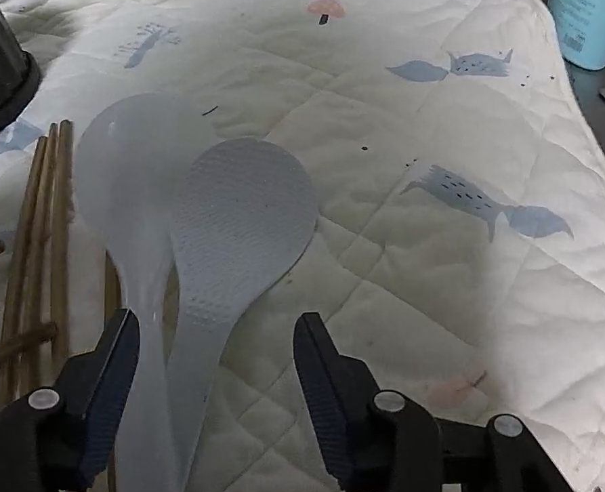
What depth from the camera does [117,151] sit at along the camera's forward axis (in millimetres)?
187

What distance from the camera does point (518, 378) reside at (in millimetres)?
154

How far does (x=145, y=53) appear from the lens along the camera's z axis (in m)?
0.26

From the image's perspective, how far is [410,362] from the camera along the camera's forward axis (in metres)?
0.16

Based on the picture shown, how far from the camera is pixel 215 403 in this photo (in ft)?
0.50

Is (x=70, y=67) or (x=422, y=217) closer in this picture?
(x=422, y=217)

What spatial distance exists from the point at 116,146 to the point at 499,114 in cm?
21.8

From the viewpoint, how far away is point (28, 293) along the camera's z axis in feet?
0.56

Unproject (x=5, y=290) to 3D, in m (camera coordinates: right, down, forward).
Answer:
(-0.152, 0.027, 0.175)

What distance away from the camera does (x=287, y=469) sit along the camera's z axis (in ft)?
0.46

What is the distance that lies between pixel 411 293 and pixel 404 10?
0.22m

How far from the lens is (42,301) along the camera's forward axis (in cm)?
17.1

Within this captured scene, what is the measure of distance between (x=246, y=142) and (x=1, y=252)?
0.15m

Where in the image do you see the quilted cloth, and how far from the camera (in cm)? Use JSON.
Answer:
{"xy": [449, 94], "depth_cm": 23.0}

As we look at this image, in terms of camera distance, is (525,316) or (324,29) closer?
(525,316)

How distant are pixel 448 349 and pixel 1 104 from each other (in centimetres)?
31.9

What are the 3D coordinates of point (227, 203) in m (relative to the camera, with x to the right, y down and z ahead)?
(-0.035, -0.020, 0.191)

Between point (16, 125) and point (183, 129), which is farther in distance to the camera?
point (16, 125)
